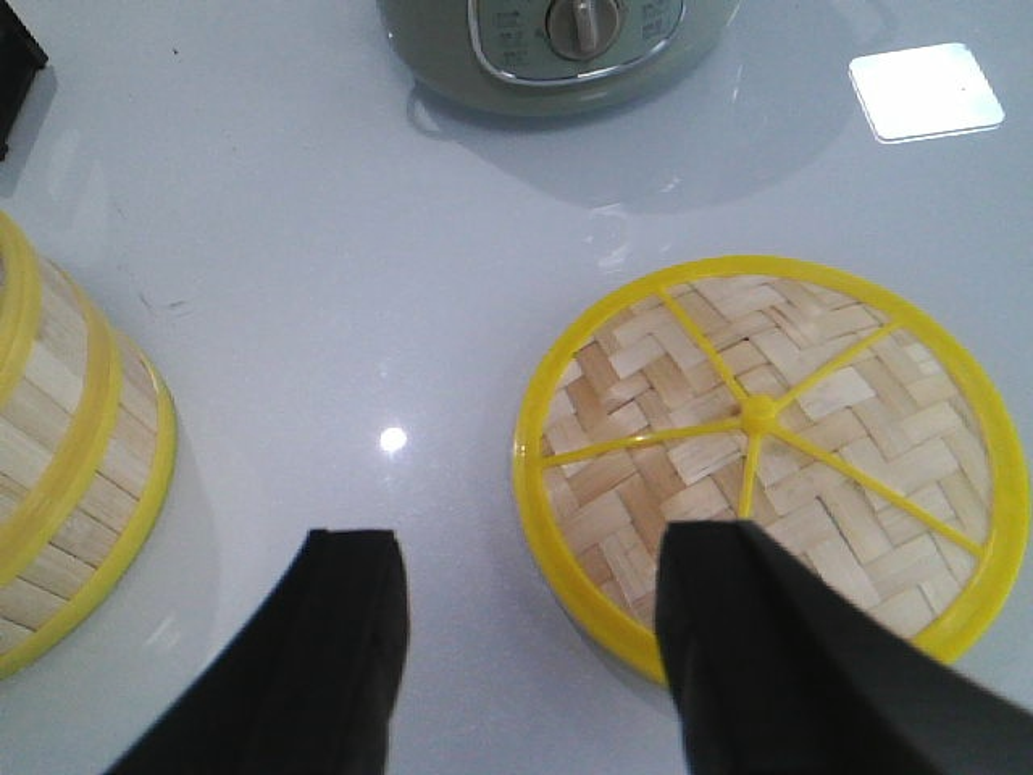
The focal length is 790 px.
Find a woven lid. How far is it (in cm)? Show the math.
Location: (780, 394)
Opposite edges: (515, 480), (1019, 446)
Size in the image = √((1019 − 515)² + (480 − 446)²) = 505 px
True size ≈ 21.8 cm
Distance from the camera = focal length × true size ÷ size in the image = 790 × 21.8 ÷ 505 = 34.1 cm
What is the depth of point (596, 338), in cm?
40.1
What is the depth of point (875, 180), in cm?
46.1
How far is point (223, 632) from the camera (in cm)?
37.2
